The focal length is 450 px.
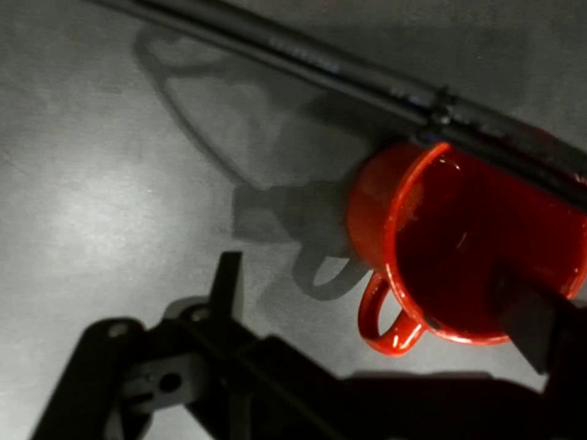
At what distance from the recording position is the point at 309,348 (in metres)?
0.265

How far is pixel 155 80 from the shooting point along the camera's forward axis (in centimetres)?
23.4

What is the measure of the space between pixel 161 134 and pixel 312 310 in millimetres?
130

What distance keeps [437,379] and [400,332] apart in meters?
0.105

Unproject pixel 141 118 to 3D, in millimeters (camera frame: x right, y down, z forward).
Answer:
(-80, -53, 235)

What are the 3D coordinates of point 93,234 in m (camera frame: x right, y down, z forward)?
(-0.107, 0.008, 0.239)

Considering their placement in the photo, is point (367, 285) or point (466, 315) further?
point (367, 285)

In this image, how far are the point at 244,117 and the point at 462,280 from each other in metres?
0.148

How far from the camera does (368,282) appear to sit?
264mm

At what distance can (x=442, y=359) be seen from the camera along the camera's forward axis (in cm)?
27.7

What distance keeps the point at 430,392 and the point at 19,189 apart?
22.6cm

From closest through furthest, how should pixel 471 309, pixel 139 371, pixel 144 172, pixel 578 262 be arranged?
pixel 139 371
pixel 578 262
pixel 471 309
pixel 144 172

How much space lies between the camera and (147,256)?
24.4cm

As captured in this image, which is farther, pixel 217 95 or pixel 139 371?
pixel 217 95

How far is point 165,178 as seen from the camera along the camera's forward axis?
0.789 ft

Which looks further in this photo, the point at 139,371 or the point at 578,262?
the point at 578,262

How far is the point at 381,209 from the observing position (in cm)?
19.0

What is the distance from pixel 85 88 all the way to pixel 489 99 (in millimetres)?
221

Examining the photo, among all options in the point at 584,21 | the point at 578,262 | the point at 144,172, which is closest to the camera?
the point at 578,262

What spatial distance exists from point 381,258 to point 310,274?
8.4cm

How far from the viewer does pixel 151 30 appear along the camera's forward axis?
9.05 inches

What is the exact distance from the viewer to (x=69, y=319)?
9.57 inches

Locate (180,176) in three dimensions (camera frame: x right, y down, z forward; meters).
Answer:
(-0.061, -0.024, 0.242)
